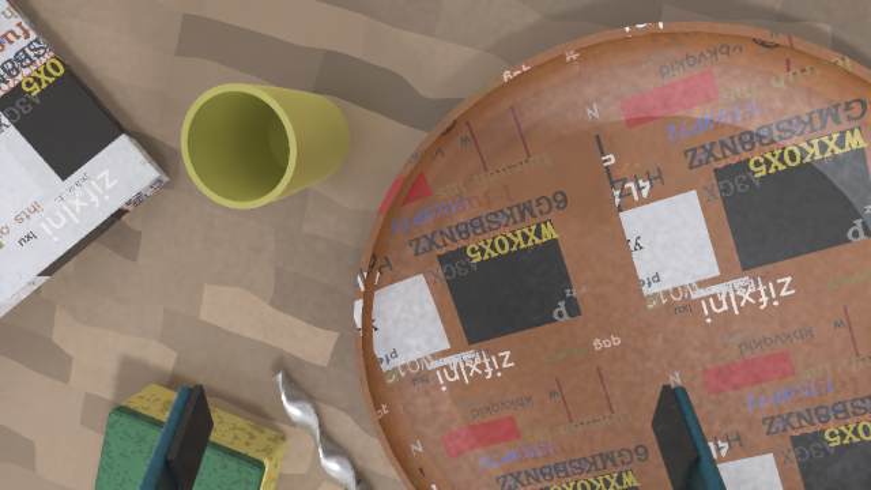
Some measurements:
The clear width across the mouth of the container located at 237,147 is 3.0 centimeters.
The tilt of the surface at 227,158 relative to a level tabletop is 88°.
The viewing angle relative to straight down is 16°.
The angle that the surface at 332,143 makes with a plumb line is 3°.
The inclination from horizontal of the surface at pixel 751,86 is 18°.
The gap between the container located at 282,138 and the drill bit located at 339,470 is 7.0 centimeters.
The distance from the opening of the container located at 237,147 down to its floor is 4.9 centimeters.
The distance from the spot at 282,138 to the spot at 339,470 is 12.4 centimeters.
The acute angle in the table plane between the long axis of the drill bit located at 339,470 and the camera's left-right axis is 57°.
